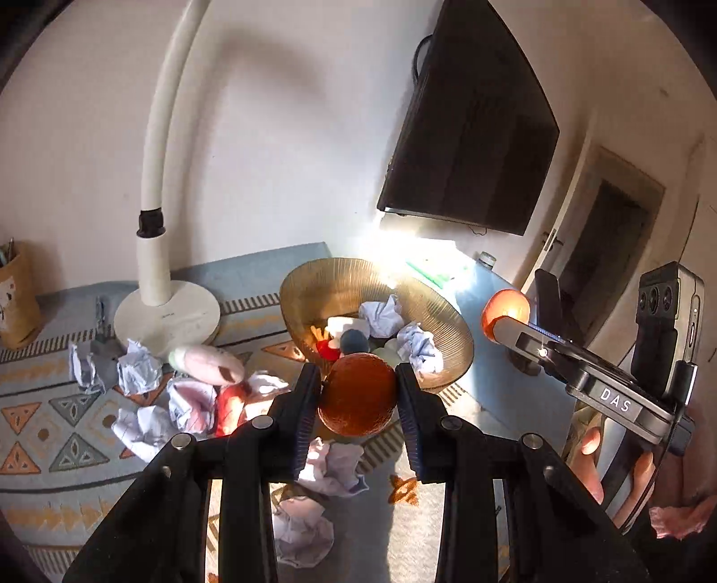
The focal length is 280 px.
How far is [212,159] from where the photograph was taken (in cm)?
32.0

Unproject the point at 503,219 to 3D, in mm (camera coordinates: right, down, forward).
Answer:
(507, -273, 815)

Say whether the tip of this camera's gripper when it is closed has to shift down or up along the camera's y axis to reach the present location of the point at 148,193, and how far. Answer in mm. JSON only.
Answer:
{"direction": "up", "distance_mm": 156}

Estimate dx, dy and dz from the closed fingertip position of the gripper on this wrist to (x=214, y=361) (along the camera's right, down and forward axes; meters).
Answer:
(-0.109, 0.014, 0.060)

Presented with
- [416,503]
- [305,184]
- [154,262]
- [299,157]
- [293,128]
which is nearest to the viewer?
[416,503]

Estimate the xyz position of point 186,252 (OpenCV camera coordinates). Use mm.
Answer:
(-270, -75, 376)

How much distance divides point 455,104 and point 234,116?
0.38m

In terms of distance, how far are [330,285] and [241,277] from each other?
151 mm

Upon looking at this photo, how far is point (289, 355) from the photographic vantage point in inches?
13.37

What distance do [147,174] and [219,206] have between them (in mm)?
155

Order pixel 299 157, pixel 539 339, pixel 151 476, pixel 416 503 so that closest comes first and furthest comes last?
pixel 151 476, pixel 539 339, pixel 416 503, pixel 299 157

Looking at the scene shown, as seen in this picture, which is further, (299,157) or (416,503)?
(299,157)

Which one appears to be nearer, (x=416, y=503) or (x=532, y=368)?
(x=416, y=503)

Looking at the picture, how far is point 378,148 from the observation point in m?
0.49

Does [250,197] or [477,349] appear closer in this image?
[250,197]

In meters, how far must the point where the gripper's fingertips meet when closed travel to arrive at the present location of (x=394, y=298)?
0.29

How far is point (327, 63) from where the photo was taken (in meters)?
0.32

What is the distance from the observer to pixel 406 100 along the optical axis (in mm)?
447

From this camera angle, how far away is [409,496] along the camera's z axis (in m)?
0.22

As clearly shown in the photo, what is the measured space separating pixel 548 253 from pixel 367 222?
1.62m

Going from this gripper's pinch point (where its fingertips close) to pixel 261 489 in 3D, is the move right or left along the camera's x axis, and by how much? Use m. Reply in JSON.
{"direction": "left", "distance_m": 0.023}

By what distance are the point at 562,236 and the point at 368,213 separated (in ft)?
5.82

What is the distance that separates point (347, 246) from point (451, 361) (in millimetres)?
359

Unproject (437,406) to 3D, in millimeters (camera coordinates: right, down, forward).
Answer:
(28, 36, 85)

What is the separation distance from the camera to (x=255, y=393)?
0.23m

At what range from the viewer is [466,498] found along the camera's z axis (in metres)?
0.05

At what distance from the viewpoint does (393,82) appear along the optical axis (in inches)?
15.87
